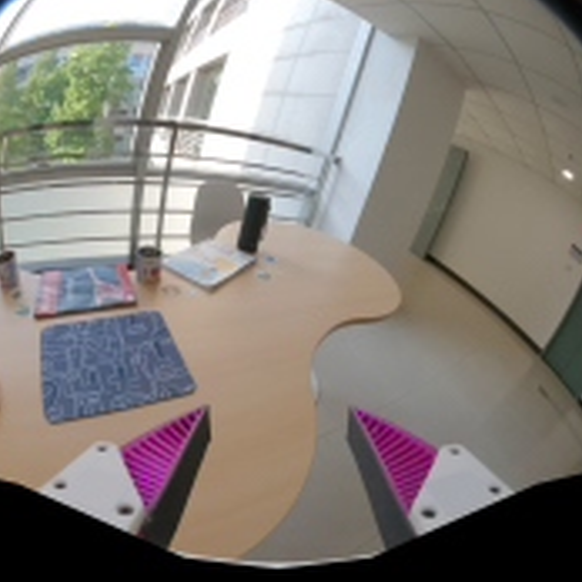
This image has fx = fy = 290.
(1) Distance of the open laptop near (212, 259) relative to the blue patterned mouse mat near (115, 362)? I need it in centimetres.
Solution: 51.9 cm.
(2) farther from camera: the spot at (142, 326) or the spot at (138, 469)?
Solution: The spot at (142, 326).
(3) which is nearer, the open laptop near (212, 259) or the light wooden table near (255, 349)
Solution: The light wooden table.
(4) Depth reading at the spot at (48, 205)? I need it in centimetres.
Solution: 141.9 cm.
(5) Guess how far the blue patterned mouse mat near (115, 362) is from the lens. I need it in centimetres.
Solution: 47.7 cm.
(6) So how far away from us is the spot at (359, 155) in this picture? I need it in centimetres.
Solution: 224.9 cm.
(7) Check which of the spot at (399, 366) and the spot at (155, 262) is farther from the camera.
Solution: The spot at (399, 366).
